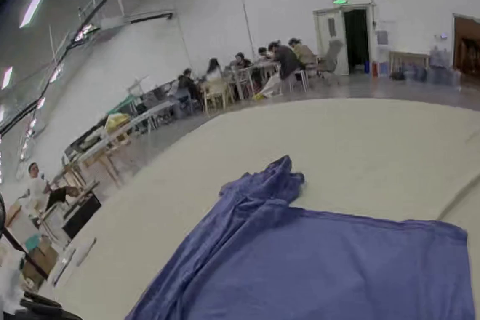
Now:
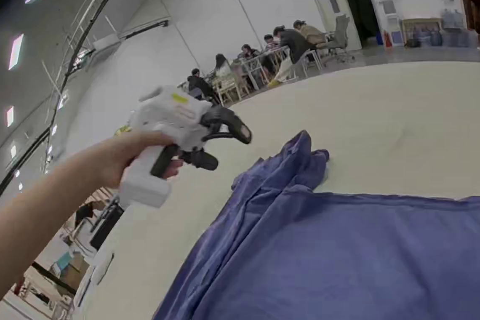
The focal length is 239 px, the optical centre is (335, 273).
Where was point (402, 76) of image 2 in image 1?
[378, 112]
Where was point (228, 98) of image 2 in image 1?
[212, 104]
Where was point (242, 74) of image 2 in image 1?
[230, 82]
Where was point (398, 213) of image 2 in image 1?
[352, 229]
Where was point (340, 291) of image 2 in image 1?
[304, 279]
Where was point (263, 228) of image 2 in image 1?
[247, 229]
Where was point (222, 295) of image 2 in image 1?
[210, 278]
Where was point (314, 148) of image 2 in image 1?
[293, 170]
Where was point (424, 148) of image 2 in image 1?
[381, 180]
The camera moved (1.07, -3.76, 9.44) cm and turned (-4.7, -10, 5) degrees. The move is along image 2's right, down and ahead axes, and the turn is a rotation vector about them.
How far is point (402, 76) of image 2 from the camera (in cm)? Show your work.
Same point in image 1: (378, 112)
Lens distortion: too large to triangulate
Estimated depth ≈ 67.0 cm
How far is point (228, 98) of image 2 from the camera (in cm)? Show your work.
Same point in image 1: (212, 104)
Lens distortion: too large to triangulate
Estimated depth ≈ 423.4 cm
